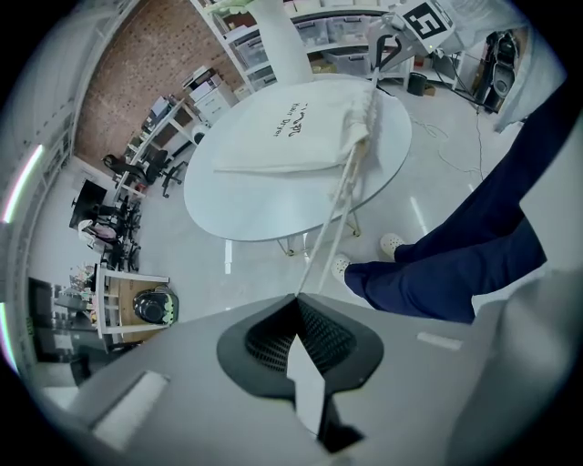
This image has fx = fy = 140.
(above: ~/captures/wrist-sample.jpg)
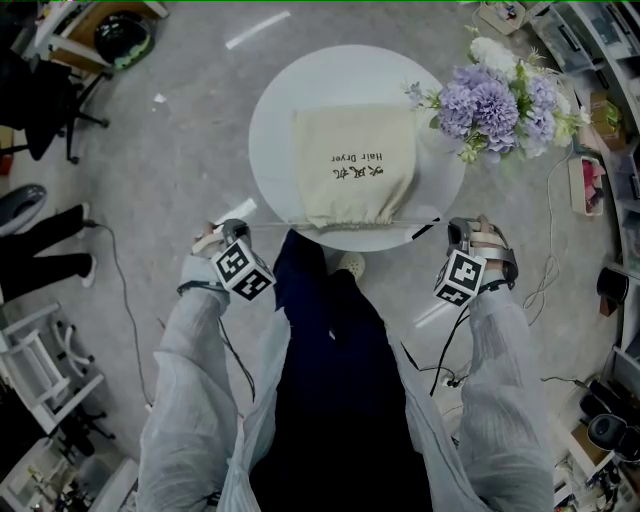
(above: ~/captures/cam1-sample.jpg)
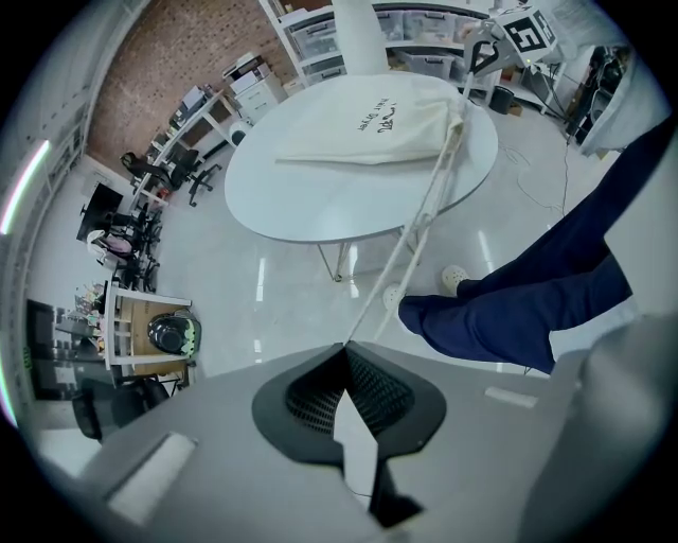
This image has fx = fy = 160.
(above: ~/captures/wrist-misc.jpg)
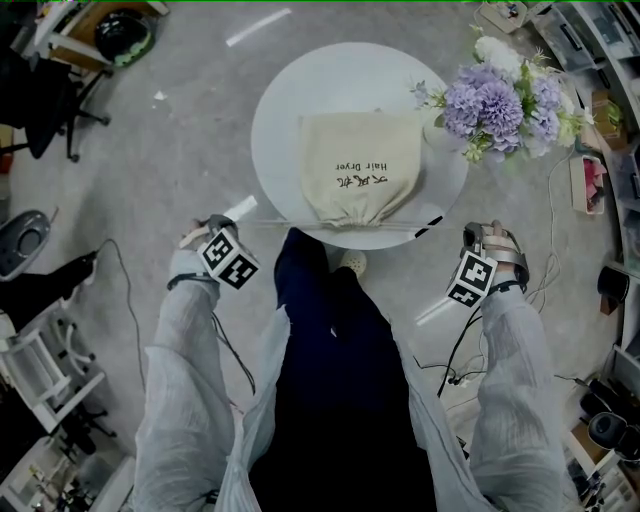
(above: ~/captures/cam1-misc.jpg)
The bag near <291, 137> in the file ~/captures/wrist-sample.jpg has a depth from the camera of 17.1 centimetres.
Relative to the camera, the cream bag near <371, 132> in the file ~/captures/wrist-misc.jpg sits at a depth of 15.8 centimetres.
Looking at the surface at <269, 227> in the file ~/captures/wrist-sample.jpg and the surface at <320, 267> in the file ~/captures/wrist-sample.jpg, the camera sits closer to the surface at <269, 227> in the file ~/captures/wrist-sample.jpg.
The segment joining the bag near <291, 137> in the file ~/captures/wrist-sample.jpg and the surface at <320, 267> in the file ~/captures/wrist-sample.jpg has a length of 69.1 centimetres.
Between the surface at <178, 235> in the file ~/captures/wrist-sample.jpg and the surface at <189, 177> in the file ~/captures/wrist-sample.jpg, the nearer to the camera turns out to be the surface at <189, 177> in the file ~/captures/wrist-sample.jpg.
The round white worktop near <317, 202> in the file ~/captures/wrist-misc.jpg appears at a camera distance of 16.2 centimetres.
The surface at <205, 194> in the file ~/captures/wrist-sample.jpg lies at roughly 21.4 centimetres from the camera.
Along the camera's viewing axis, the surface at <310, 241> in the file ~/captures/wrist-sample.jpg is 81.4 centimetres out.
